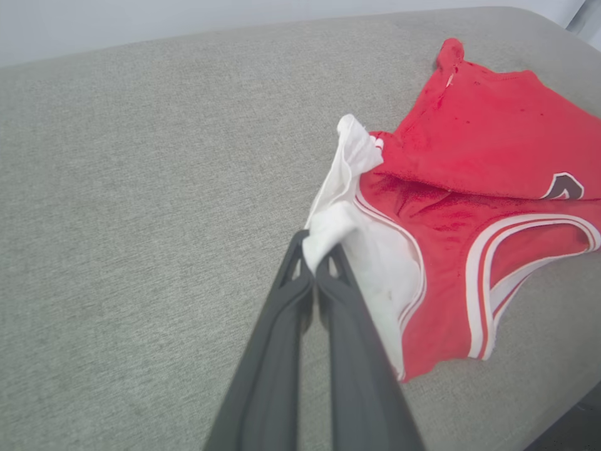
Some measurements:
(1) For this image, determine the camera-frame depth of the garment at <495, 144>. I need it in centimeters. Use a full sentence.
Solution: Judging by eye, the garment at <495, 144> is 26.7 cm from the camera.
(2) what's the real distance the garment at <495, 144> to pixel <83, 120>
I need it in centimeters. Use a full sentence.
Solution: The real-world distance between the garment at <495, 144> and pixel <83, 120> is approximately 37.4 cm.
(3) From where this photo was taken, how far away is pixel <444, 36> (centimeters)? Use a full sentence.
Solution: The distance from the camera to pixel <444, 36> is 39.7 cm.
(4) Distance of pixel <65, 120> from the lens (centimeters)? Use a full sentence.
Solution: The distance from the camera to pixel <65, 120> is 28.3 cm.
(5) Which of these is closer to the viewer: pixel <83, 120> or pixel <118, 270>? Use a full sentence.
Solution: Measured from the camera, the closer of pixel <83, 120> and pixel <118, 270> is pixel <118, 270>.
